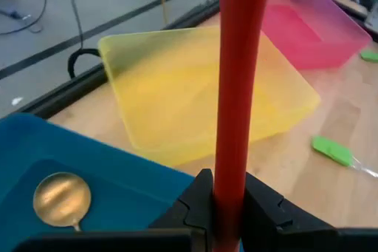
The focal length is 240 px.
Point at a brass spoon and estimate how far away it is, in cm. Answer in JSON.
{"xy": [62, 200], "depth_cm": 23.6}
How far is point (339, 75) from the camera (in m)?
0.476
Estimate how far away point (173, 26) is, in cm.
43.7
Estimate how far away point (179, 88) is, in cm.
37.3
